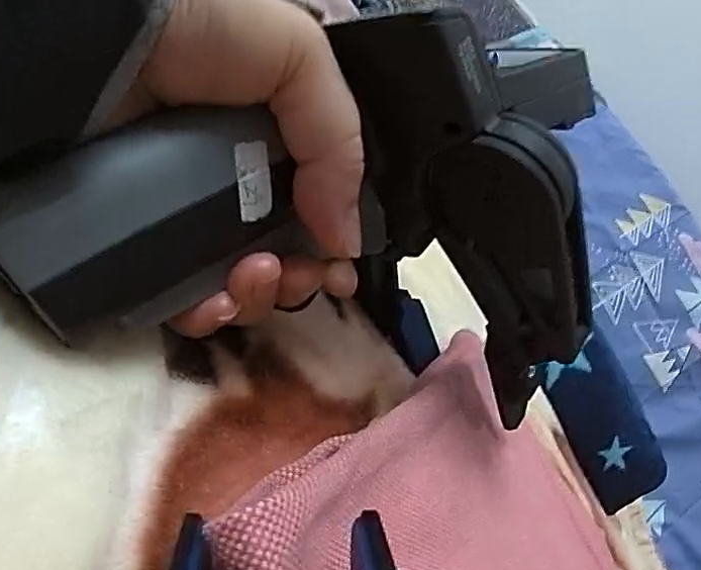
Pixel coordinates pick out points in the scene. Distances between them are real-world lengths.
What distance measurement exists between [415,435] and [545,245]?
7.5cm

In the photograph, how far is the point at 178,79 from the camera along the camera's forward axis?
0.403 feet

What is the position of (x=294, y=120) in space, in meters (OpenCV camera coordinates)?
(-0.012, -0.038, 0.138)

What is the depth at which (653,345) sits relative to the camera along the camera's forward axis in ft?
3.54

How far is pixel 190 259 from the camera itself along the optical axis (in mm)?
131

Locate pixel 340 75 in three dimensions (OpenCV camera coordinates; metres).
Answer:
(-0.001, -0.051, 0.144)

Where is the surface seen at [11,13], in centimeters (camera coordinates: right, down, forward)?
(-5.5, -4.8, 8.6)

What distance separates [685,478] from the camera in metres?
1.01

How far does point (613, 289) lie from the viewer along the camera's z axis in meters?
1.11

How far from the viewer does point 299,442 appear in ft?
0.54

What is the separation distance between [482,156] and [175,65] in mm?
78

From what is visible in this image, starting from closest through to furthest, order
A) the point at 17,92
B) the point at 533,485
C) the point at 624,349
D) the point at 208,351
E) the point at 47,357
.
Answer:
the point at 17,92
the point at 47,357
the point at 208,351
the point at 533,485
the point at 624,349

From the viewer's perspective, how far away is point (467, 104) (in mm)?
147

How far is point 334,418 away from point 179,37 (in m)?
0.12

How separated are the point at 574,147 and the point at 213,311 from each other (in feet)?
3.91

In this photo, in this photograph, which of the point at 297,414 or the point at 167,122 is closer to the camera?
the point at 167,122

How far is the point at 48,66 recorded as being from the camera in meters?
0.10

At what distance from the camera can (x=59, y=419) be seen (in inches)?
4.33

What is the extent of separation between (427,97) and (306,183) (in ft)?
0.13

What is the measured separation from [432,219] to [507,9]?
1296 mm

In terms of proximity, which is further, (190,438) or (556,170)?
(556,170)

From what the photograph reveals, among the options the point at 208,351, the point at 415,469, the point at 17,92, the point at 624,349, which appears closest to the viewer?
the point at 17,92
